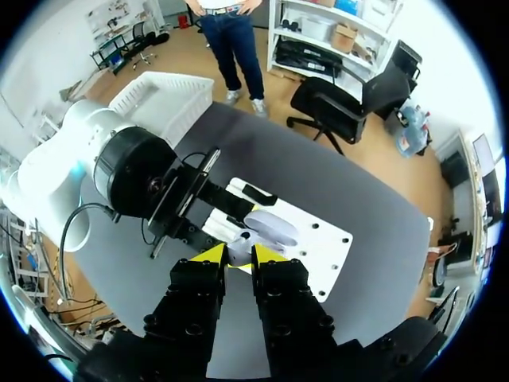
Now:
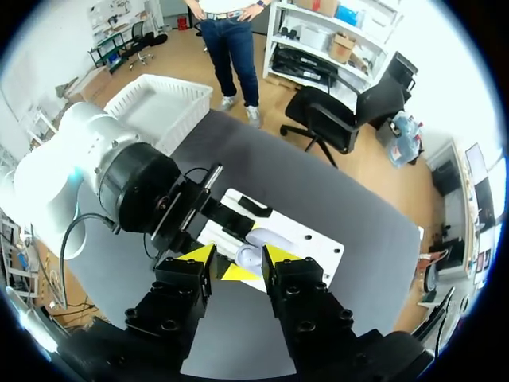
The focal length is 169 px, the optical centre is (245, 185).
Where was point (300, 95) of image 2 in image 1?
[304, 86]
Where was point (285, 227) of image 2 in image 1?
[291, 215]
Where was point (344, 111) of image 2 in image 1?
[350, 101]
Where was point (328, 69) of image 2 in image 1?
[331, 60]
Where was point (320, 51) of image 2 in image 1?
[322, 42]
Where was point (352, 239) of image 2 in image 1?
[361, 228]
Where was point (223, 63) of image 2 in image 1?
[226, 57]
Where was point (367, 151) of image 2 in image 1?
[374, 141]
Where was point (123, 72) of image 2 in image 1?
[127, 73]
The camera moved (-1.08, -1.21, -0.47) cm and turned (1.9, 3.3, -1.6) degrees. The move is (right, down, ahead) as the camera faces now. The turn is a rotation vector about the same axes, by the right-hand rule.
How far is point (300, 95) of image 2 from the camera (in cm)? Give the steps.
In image 1: (304, 86)
Lens distortion: too large to triangulate
Depth by eye ~ 102.4 cm
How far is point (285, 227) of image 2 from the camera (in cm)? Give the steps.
In image 1: (291, 215)
Lens distortion: small
Corrected for the turn = (291, 215) rotated by (-1.9, -3.3, 1.6) degrees = (280, 221)
Shift in y = 221 - 227 = -6 px, too small to triangulate
Depth by eye ~ 33.5 cm
